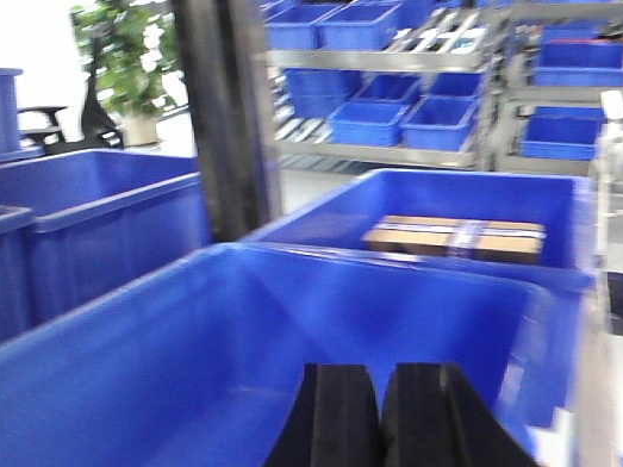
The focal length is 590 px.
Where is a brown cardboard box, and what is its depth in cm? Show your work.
Position in the image: (504, 242)
Opposite edges: (367, 232), (542, 244)
Apparent span = sqrt((542 - 367)^2 + (244 - 232)^2) = 175 px
Real span: about 26.1 cm
Distance = focal length * real span / apparent span = 590 * 26.1 / 175 = 88.0 cm
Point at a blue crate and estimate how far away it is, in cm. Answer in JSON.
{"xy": [118, 213], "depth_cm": 76.6}
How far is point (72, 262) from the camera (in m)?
0.707
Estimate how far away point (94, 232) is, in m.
0.732
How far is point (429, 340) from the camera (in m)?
0.542
